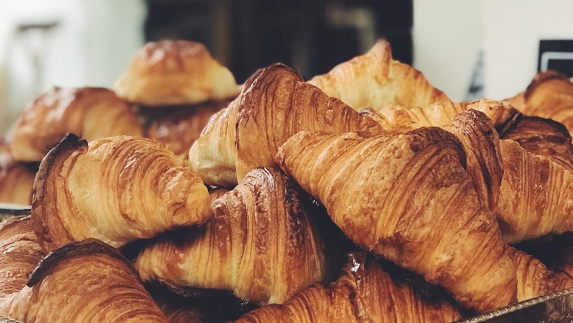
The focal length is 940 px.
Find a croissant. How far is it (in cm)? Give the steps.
Position in the image: (406, 212)
Edge pixels: (301, 132), (515, 283)
Apparent size = √((515 − 301)² + (283 − 132)²) = 262 px
Real size ≈ 13.5 cm
Depth = focal length × real size ÷ apparent size = 940 × 13.5 ÷ 262 = 48.4 cm
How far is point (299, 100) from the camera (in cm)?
56.2
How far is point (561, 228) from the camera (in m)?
0.559
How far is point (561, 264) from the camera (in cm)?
54.3
